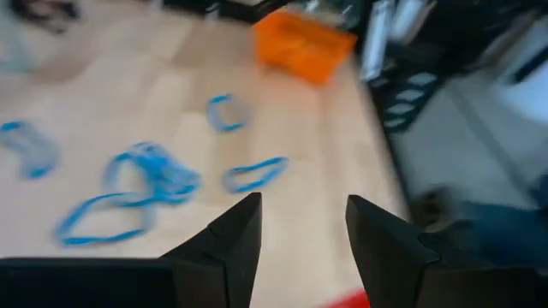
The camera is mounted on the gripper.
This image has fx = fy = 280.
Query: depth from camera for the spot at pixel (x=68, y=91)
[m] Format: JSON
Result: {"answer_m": 0.335}
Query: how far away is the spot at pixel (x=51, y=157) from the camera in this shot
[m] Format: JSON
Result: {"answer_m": 0.272}
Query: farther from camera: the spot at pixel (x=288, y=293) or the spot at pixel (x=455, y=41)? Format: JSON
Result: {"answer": "spot at pixel (x=455, y=41)"}
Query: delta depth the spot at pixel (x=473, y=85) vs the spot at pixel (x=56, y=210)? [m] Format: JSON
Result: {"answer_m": 2.206}
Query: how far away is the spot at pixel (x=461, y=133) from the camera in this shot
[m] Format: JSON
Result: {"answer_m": 1.828}
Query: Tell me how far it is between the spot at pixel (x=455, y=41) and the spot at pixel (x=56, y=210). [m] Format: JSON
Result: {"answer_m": 0.751}
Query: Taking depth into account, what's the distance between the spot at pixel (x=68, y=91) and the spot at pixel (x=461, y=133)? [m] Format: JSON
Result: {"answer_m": 2.106}
